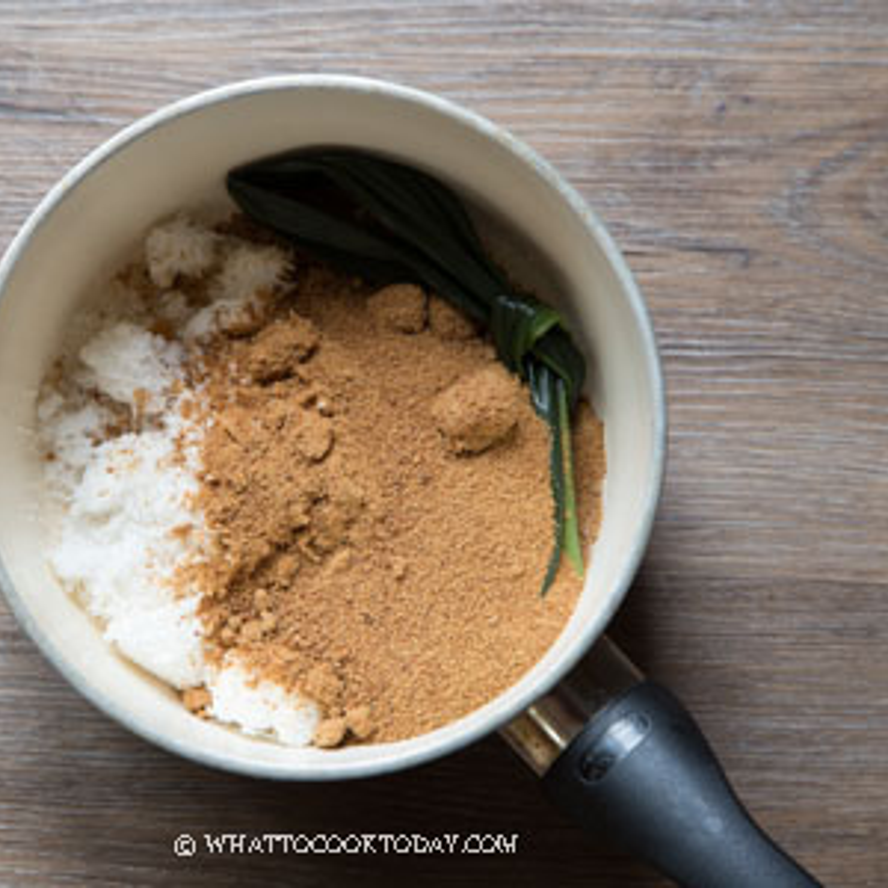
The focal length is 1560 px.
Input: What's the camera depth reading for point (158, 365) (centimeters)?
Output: Point (158, 365) sits about 41.5 centimetres away.
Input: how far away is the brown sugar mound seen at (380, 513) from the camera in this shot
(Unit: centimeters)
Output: 39.8 centimetres from the camera.
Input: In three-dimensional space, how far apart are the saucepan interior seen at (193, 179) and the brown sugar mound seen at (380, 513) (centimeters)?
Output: approx 10.0 centimetres
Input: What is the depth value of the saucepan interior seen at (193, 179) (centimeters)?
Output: It's about 40.7 centimetres away.
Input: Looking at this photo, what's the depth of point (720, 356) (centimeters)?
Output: 44.2 centimetres or so.
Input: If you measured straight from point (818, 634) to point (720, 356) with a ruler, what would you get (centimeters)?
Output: About 8.4 centimetres.
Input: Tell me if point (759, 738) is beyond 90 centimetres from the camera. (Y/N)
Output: N
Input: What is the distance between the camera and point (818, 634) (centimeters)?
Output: That's 44.4 centimetres.
